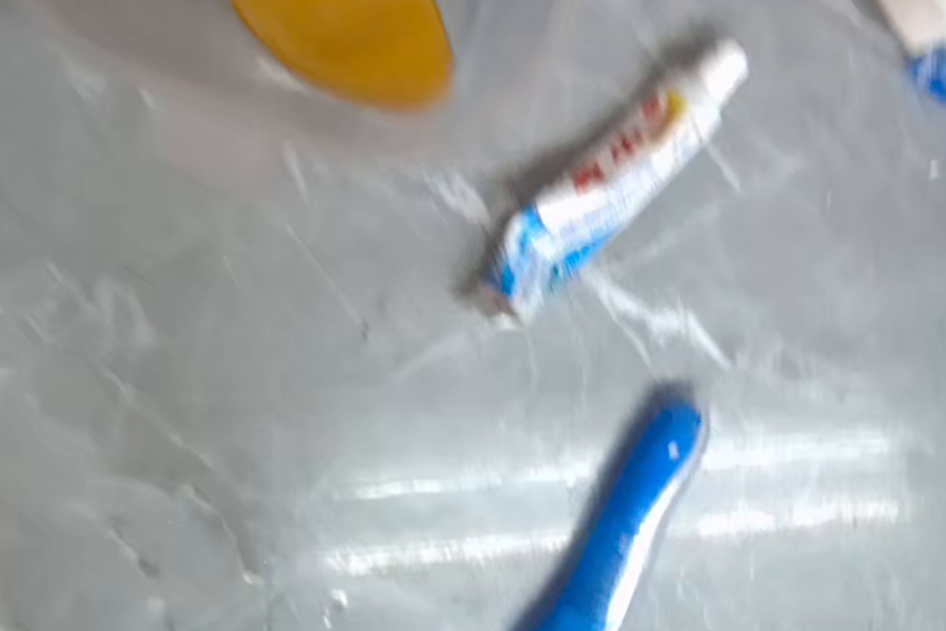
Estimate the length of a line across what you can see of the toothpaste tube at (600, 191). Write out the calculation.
Physical size ≈ 9.4 cm
Opposite edges: (491, 296), (745, 54)
Size in pixels = √((745 − 491)² + (296 − 54)²) = 351 px
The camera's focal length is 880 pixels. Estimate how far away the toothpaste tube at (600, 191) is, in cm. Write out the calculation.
Distance = focal length × physical size ÷ size in pixels = 880 × 9.4 ÷ 351 = 23.6 cm
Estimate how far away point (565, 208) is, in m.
0.24
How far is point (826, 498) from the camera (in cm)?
29.6
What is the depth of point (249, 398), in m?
0.25
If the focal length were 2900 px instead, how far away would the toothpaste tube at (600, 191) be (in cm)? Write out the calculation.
Distance = focal length × physical size ÷ size in pixels = 2900 × 9.4 ÷ 351 = 77.7 cm
